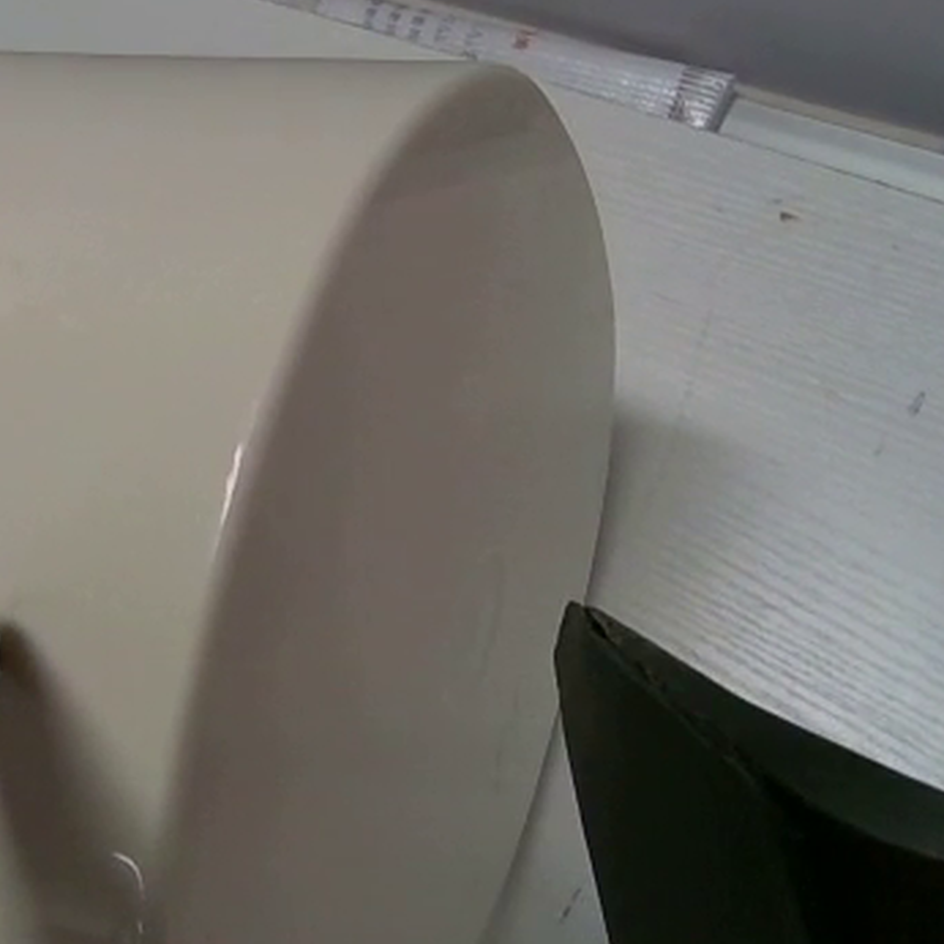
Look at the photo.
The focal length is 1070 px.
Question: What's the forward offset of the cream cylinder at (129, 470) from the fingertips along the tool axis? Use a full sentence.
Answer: Depth-wise, along the approach, the cream cylinder at (129, 470) lies in front of the fingers by 1.5 centimeters.

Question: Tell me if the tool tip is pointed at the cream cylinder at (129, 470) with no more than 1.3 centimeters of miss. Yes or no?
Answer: No.

